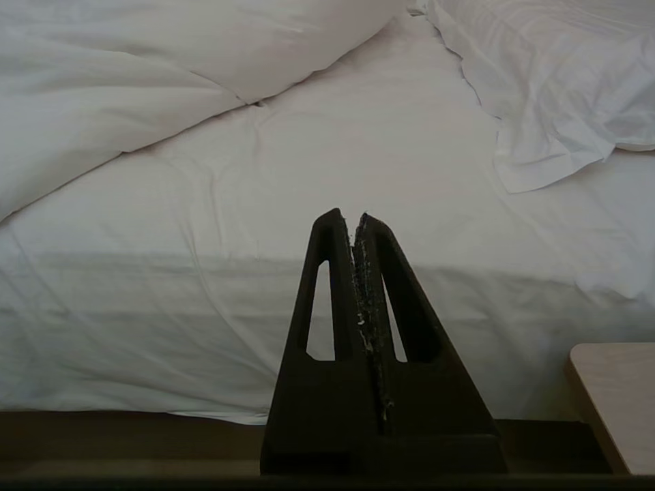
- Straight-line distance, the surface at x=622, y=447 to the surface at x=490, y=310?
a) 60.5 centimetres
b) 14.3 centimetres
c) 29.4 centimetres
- b)
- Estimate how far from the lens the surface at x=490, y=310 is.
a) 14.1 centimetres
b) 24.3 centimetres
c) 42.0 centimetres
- c)
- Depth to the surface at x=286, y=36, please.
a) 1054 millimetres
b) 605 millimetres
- b)
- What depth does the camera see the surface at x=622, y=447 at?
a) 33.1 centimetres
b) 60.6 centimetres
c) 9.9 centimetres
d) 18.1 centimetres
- a)
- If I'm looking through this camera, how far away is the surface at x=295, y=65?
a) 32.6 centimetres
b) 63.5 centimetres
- b)
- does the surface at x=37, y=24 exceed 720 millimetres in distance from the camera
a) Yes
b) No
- b)
